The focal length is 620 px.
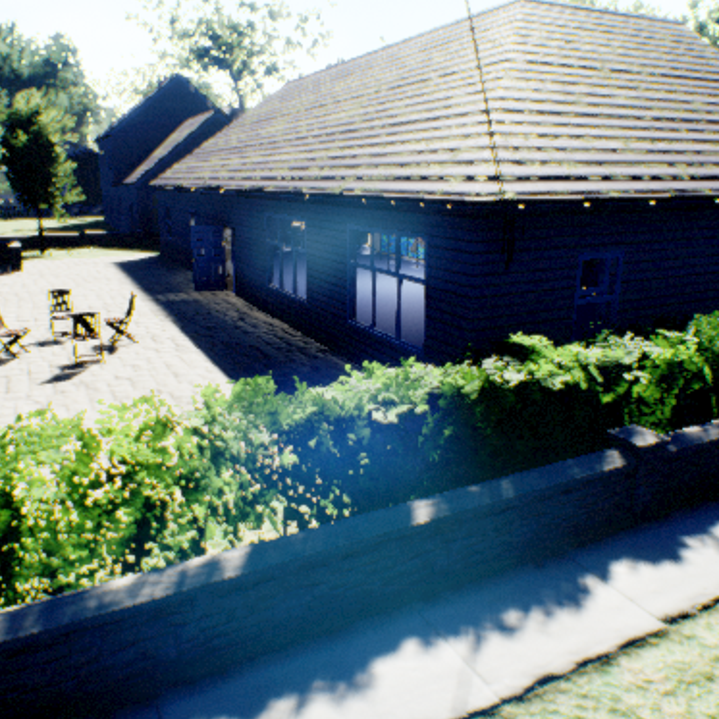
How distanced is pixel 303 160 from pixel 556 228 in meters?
7.90

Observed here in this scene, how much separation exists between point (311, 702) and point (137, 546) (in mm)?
1852

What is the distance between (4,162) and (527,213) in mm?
29679

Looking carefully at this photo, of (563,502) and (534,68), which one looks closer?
(563,502)

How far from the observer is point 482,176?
8.85 meters

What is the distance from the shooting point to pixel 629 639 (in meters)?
5.28

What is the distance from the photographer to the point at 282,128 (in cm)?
2007

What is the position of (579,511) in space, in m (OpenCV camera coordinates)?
(2.30, 1.57, 6.69)

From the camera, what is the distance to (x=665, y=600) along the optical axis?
5747 millimetres

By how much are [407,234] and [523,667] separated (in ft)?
23.4

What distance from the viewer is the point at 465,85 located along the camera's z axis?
12020 millimetres

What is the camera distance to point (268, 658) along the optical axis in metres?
4.97

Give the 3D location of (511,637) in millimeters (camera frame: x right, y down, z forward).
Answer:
(1237, 2254, 5263)

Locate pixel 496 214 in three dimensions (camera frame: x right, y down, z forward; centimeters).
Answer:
(187, -203, 849)

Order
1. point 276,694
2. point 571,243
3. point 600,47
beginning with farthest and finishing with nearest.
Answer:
point 600,47
point 571,243
point 276,694

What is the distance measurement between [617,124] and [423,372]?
7.62 meters

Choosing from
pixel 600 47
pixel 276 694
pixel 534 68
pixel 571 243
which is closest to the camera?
pixel 276 694

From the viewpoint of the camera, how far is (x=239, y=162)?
2016 centimetres

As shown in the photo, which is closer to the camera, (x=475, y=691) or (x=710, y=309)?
(x=475, y=691)

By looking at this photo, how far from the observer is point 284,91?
25.5 m

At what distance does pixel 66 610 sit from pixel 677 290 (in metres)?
10.9

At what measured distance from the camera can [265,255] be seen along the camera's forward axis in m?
17.0

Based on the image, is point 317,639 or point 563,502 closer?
point 317,639
